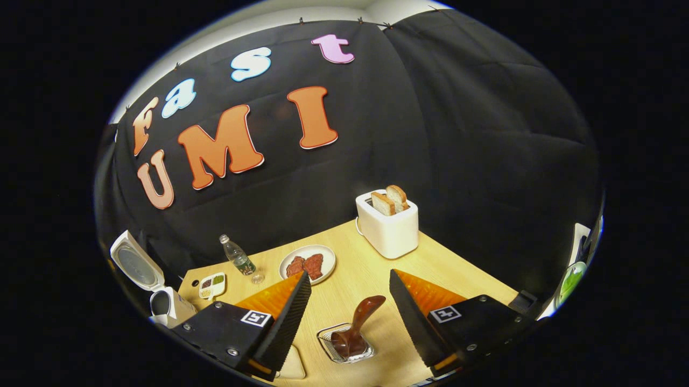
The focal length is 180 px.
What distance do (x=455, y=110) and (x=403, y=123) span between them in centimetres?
30.2

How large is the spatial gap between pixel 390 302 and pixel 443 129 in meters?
0.909

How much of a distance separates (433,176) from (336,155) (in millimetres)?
579

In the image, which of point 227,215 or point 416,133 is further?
point 416,133

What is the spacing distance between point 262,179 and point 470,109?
40.29 inches

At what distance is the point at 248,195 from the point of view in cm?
68.6

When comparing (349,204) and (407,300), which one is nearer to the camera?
(407,300)

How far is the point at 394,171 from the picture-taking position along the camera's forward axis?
2.880 ft

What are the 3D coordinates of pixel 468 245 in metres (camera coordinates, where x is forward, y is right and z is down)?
(0.748, 0.685, 0.302)

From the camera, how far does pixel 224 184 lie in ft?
2.065

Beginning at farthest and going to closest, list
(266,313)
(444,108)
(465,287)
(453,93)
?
(444,108)
(453,93)
(465,287)
(266,313)

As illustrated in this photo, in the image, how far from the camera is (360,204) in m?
0.546

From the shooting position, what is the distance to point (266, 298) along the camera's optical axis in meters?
0.090

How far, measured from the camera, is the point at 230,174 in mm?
625

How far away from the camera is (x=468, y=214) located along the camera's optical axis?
72.9cm

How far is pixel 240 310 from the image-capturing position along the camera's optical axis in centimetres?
6.3

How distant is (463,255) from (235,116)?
4.645ft

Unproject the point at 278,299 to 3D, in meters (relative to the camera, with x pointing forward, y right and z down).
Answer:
(0.092, -0.046, 0.078)

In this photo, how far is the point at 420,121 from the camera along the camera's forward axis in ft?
2.746

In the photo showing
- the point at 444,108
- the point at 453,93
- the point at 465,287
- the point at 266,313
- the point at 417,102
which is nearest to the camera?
the point at 266,313

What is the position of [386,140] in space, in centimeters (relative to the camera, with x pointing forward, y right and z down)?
(81.1, 20.5, -32.7)

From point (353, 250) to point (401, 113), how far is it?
79.7cm

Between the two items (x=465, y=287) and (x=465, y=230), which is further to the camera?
(x=465, y=230)
